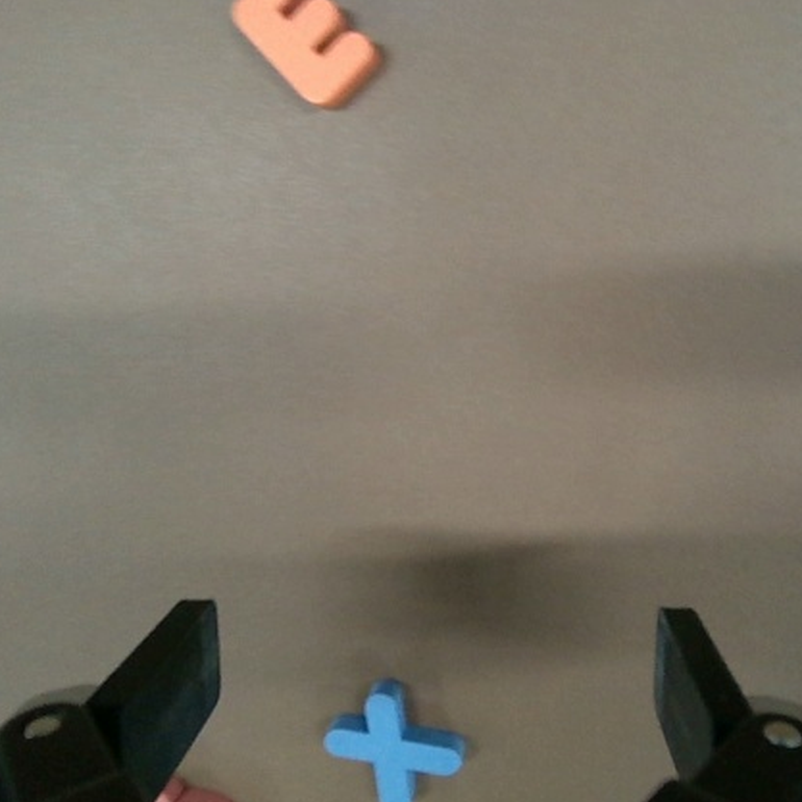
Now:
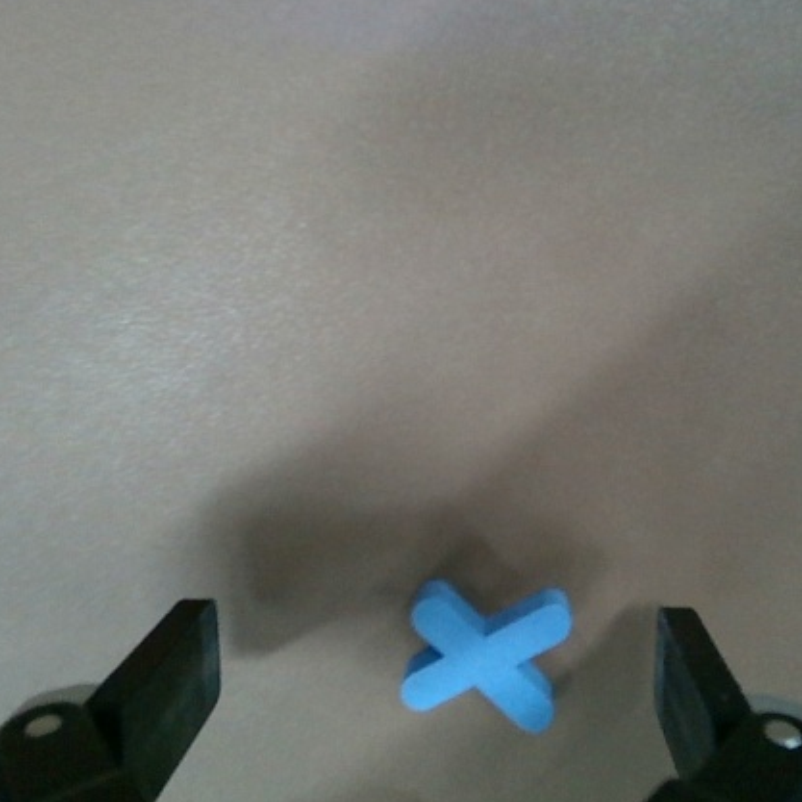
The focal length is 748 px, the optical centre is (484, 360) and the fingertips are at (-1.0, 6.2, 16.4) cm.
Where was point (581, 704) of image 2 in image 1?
out of view
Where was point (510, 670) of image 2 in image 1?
[402, 771]
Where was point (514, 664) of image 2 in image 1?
[407, 769]
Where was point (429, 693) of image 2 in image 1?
[343, 747]
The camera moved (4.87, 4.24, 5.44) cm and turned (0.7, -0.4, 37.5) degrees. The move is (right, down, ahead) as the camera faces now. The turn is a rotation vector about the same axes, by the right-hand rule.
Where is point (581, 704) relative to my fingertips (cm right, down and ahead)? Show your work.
Same point in image 1: out of view, so can't triangulate
Depth ≈ 16.1 cm
Right of the camera = (x - centre x) × depth / focal length = (581 - 484) × 16.1 / 748 = 2.1 cm
Down from the camera = (y - centre y) × depth / focal length = (704 - 360) × 16.1 / 748 = 7.4 cm
Offset = (right, down, depth) - fingertips = (2.1, 7.4, 16.1) - (-1.0, 6.2, 16.4) = (3.1, 1.2, -0.3) cm
Between the fingers? maybe
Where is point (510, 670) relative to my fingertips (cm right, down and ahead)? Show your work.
Same point in image 1: (402, 771)
Lens distortion: small
With the camera's turn undone = (402, 771) rotated by (-0.7, 0.4, -37.5) degrees = (678, 746)
Shift in x = 678 - 510 = 168 px
Pixels from centre = 678 - 484 = 194 px
Depth = (focal length × move right - pixels from centre × move ahead) / shift = (748 × 4.87 - 194 × 5.44) / 168 = (3642.76 - 1055.36) / 168 = 2587.4 / 168 = 15.4 cm
Right of the camera = (x - centre x) × depth / focal length = (510 - 484) × 15.4 / 748 = 0.5 cm
Down from the camera = (y - centre y) × depth / focal length = (670 - 360) × 15.4 / 748 = 6.4 cm
Offset = (right, down, depth) - fingertips = (0.5, 6.4, 15.4) - (-1.0, 6.2, 16.4) = (1.5, 0.2, -1.0) cm
Between the fingers? yes
